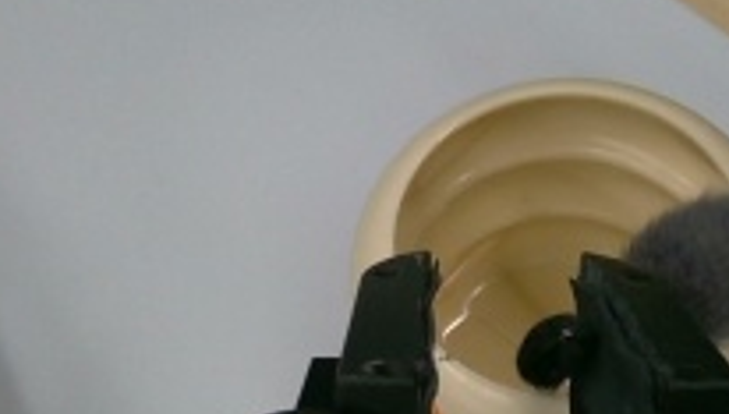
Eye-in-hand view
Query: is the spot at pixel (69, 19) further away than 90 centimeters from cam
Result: nope
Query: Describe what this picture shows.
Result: A dark two-fingered gripper is held over a round, glossy cream-coloured container on a pale grey surface, with a fuzzy grey object at the right.
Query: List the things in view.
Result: Two dark gripper fingers, a round cream-coloured container, a fuzzy grey object, a small rounded black object and a pale grey surface.
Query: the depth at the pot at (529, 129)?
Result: 20.4 centimeters
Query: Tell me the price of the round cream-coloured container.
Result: I can't tell its price from the photo.
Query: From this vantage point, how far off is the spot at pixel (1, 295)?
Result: 31.8 centimeters
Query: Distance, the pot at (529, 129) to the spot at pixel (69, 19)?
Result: 27.7 centimeters
